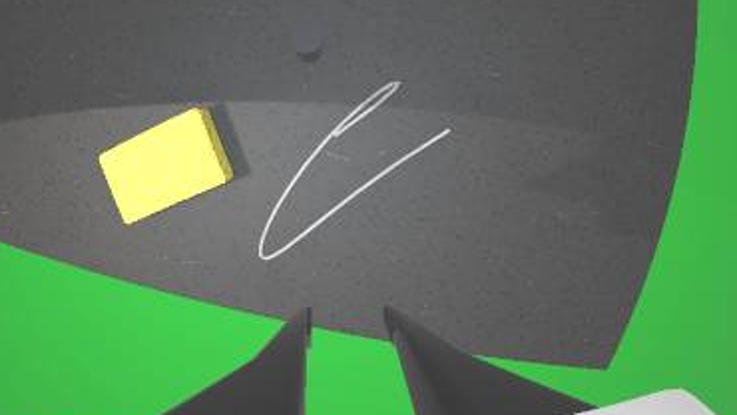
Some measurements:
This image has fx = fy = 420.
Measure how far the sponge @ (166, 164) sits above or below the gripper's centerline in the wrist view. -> 32 mm up
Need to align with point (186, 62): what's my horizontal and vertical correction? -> 125 mm left, then 121 mm up
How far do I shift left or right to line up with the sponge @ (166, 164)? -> 131 mm left
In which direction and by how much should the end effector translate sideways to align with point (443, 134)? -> 102 mm right
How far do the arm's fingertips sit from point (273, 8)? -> 299 mm
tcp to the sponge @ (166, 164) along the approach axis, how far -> 206 mm
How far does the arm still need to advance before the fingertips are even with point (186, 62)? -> 246 mm
